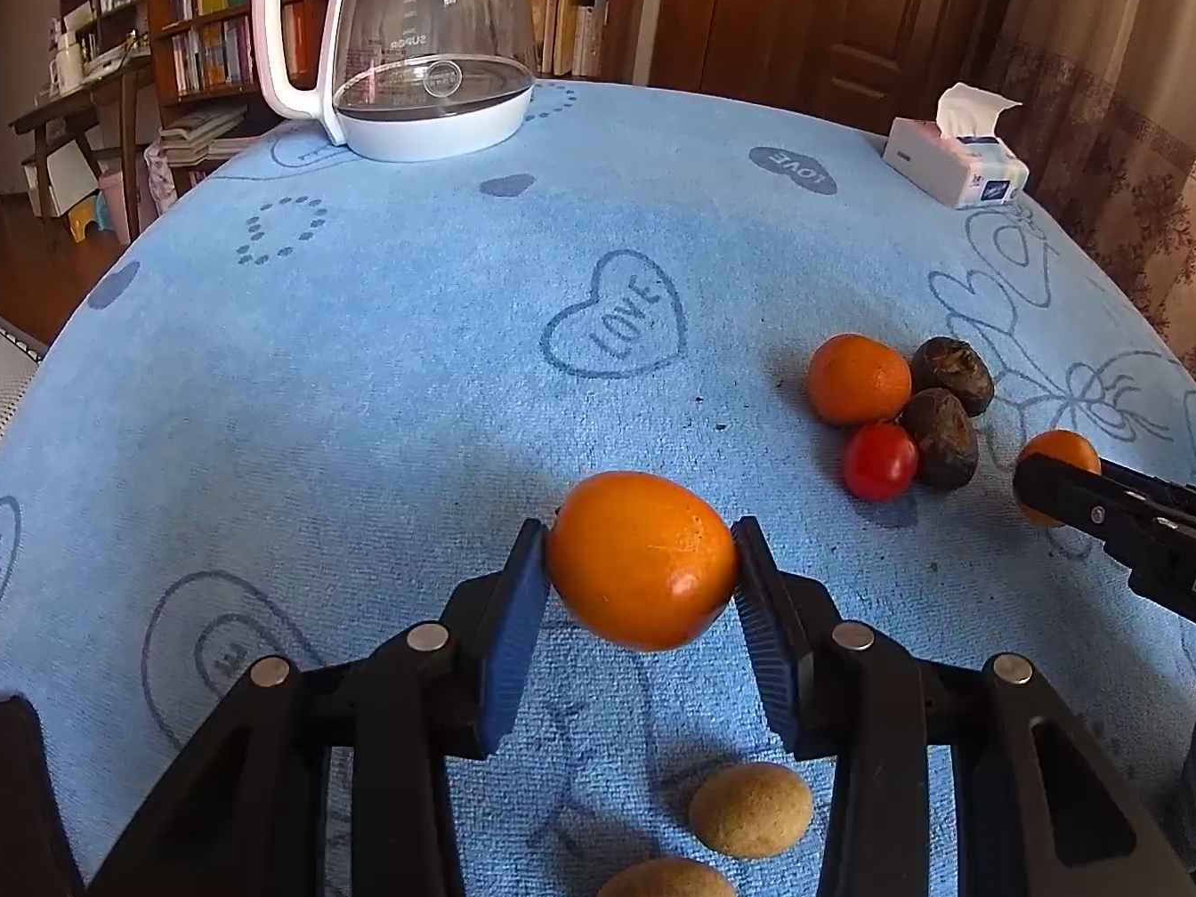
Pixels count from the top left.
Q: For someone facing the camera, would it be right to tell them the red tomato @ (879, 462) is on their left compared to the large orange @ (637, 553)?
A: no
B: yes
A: B
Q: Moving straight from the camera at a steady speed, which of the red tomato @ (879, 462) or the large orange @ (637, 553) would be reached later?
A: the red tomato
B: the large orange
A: A
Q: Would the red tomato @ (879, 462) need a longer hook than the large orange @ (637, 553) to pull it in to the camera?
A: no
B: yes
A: B
